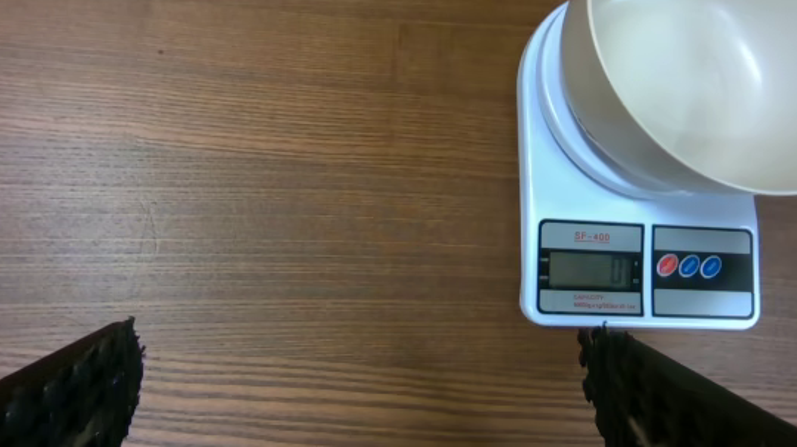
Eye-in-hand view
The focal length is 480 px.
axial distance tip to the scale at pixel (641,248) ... 17.1 centimeters
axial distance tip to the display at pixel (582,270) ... 16.0 centimeters
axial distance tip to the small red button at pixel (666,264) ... 16.7 centimeters
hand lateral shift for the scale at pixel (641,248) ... right by 16.2 centimeters
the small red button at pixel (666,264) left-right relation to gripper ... right
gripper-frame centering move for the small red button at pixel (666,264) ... right by 17.8 centimeters and down by 10.0 centimeters
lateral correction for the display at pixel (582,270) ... right
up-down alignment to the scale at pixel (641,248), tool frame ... down by 9.0 centimeters
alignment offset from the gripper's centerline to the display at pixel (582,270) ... right by 12.3 centimeters and down by 9.9 centimeters
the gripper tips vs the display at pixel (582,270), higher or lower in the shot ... lower
